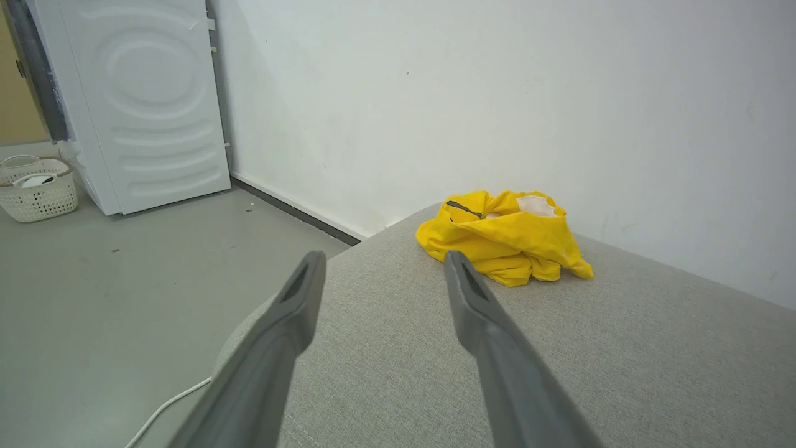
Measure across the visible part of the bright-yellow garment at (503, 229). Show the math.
Real size: about 11.1 cm
Edge pixels: (503, 192), (505, 285)
Size in pixels = sqrt((505 - 503)^2 + (285 - 192)^2) = 93 px
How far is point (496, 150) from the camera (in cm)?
68.9
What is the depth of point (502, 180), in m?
0.70
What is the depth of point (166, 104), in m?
1.10
